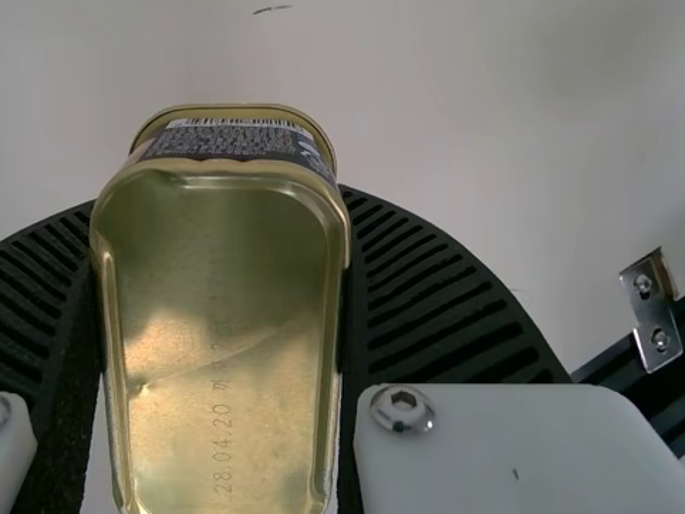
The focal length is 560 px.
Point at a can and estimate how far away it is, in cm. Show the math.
Location: (219, 230)
Opposite edges: (103, 324), (337, 324)
Apparent size = 337 - 103 = 234 px
Physical size ≈ 4.5 cm
Distance = focal length * physical size / apparent size = 560 * 4.5 / 234 = 10.8 cm
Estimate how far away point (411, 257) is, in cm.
10.4
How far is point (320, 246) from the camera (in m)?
0.10
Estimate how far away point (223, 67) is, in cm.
29.6
